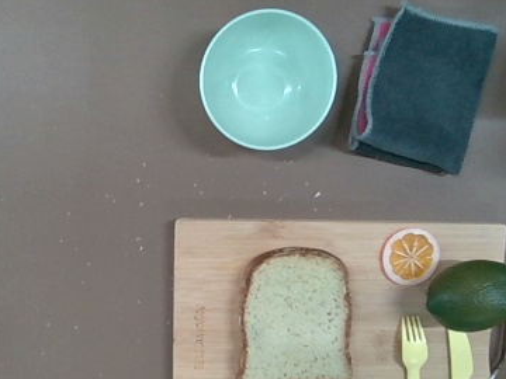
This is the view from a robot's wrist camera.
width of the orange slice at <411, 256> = 2.2 inches
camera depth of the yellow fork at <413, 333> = 21.4 inches
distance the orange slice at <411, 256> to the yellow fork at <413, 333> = 3.1 inches
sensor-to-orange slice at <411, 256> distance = 21.0 inches
